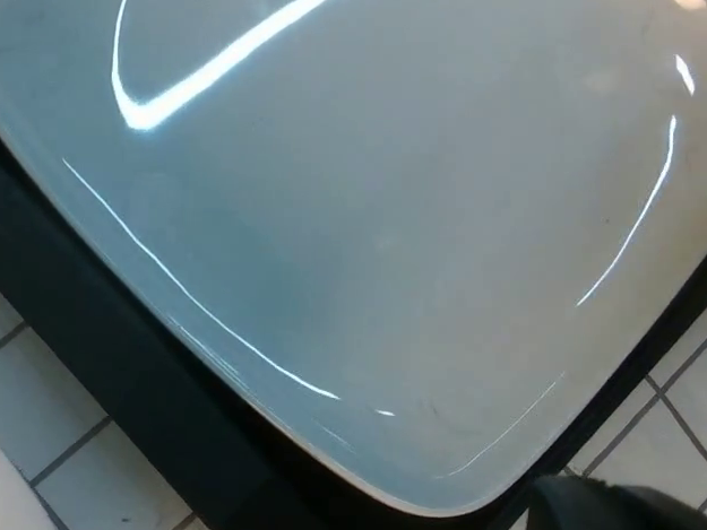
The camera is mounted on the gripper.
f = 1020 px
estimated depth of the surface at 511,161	0.38 meters
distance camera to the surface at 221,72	0.35 meters
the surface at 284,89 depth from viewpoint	0.36 meters
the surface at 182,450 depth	0.30 meters
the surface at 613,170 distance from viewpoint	0.39 meters
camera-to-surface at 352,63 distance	0.37 meters
